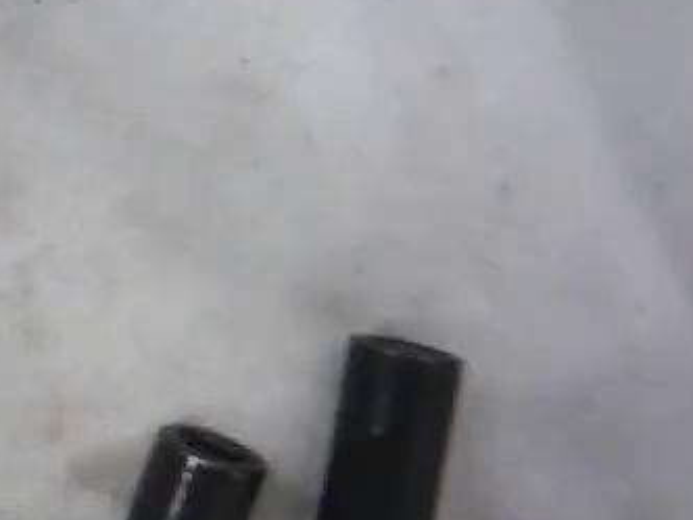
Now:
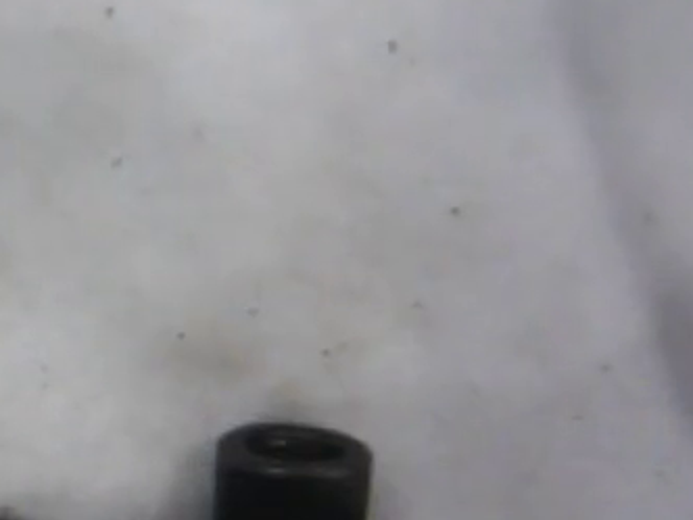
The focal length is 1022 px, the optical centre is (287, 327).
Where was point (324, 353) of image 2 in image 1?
[414, 298]
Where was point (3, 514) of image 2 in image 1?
[192, 422]
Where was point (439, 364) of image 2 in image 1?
[504, 304]
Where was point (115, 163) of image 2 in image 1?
[257, 166]
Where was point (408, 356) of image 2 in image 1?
[479, 299]
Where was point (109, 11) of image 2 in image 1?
[244, 62]
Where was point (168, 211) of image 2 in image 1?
[294, 198]
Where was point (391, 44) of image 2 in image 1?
[442, 69]
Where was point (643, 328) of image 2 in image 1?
[671, 272]
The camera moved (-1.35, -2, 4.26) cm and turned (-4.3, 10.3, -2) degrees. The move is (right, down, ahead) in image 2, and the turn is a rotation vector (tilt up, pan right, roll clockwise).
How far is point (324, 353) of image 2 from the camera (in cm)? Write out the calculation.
Match in image 1: (414, 298)
Lens distortion: small
Without the rotation = (414, 298) rotated by (4.3, -10.3, 2) degrees = (232, 222)
Shift in y = 222 - 353 = -131 px
Pixels from centre = 222 - 327 = -105 px
Depth = (focal length · move down - pixels from centre · move ahead) / shift = (1022 · (-2) - (-105) · 4.26) / (-131) = (-2044 - (-447.3)) / (-131) = -1596.7 / (-131) = 12.2 cm
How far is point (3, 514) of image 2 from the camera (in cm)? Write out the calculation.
Match in image 1: (192, 422)
Lens distortion: small
Without the rotation = (192, 422) rotated by (4.3, -10.3, 2) degrees = (0, 340)
Shift in y = 340 - 514 = -174 px
Pixels from centre = 340 - 327 = 13 px
Depth = (focal length · move down - pixels from centre · move ahead) / shift = (1022 · (-2) - 13 · 4.26) / (-174) = (-2044 - 55.38) / (-174) = -2099.38 / (-174) = 12.1 cm
